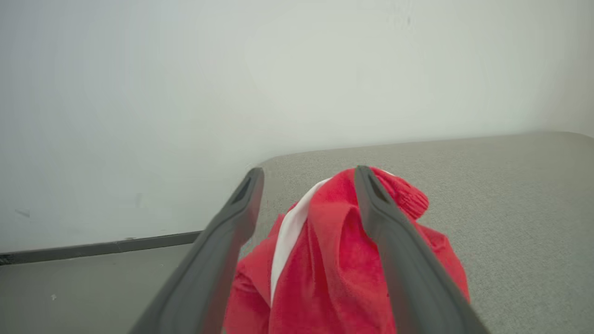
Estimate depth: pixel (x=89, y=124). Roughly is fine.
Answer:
Estimated at 0.46 m.
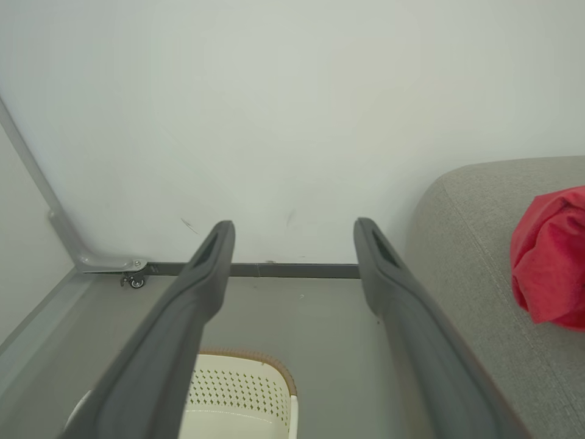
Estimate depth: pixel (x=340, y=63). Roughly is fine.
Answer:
Estimated at 0.49 m.
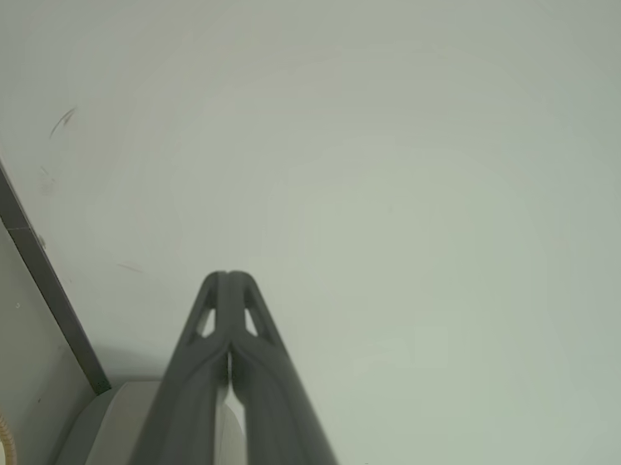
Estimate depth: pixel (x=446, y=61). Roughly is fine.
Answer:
Estimated at 0.51 m.
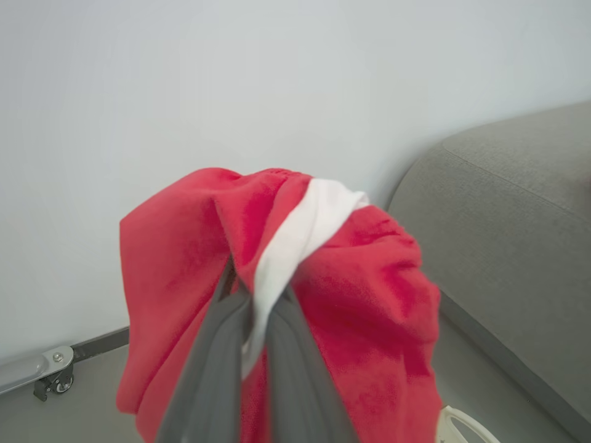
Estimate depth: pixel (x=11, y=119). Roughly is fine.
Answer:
Estimated at 0.28 m.
